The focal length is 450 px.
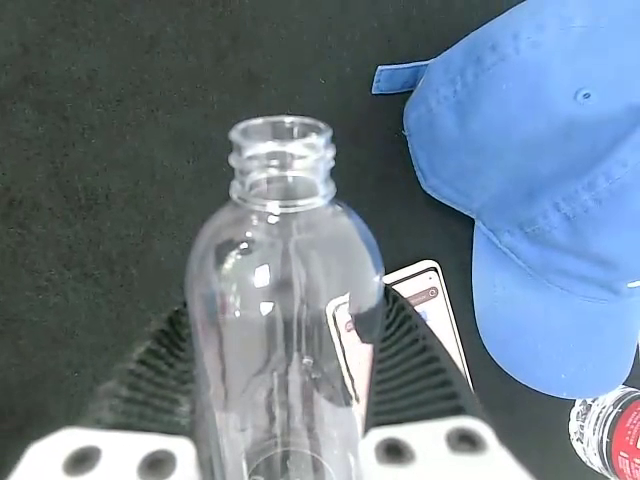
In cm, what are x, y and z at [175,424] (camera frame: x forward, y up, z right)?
(8.7, -3.6, -2.6)

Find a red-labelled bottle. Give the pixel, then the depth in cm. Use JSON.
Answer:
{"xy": [610, 435], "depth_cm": 27.2}

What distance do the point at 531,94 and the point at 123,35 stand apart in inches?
7.51

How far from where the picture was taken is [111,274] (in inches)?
8.71

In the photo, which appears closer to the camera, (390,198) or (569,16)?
(569,16)

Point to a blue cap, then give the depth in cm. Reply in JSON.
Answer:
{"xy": [540, 179], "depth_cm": 20.9}

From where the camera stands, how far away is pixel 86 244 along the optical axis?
217mm

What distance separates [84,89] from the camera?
21.5 centimetres

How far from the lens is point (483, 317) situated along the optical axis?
10.74 inches

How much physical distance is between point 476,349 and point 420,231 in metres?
0.08

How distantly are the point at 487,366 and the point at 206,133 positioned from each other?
0.21 metres

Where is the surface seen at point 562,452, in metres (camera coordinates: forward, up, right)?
(0.299, -0.143, 0.164)

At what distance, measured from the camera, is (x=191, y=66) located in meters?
0.23

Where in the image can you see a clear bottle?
[275,240]

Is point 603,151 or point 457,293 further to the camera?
point 457,293

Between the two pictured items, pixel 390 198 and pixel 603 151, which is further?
pixel 390 198

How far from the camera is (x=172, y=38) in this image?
0.739 ft

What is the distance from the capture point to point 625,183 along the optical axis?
19.1 centimetres

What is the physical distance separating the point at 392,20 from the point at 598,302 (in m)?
0.19

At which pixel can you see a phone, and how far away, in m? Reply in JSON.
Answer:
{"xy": [431, 299], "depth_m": 0.266}

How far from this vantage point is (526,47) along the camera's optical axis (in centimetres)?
19.8
